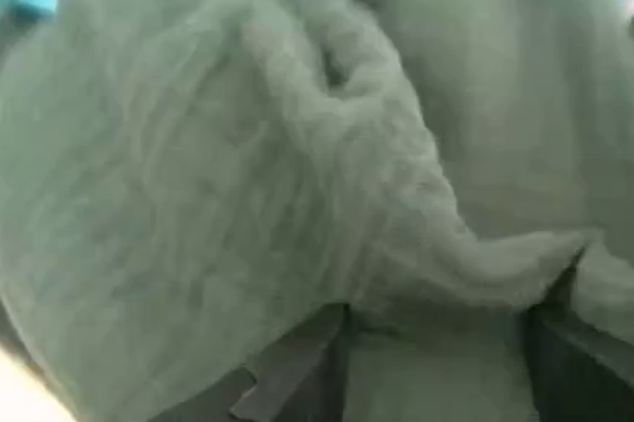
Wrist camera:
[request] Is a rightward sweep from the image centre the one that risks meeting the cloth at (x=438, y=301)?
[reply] yes
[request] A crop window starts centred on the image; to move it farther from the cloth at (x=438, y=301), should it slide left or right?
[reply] left
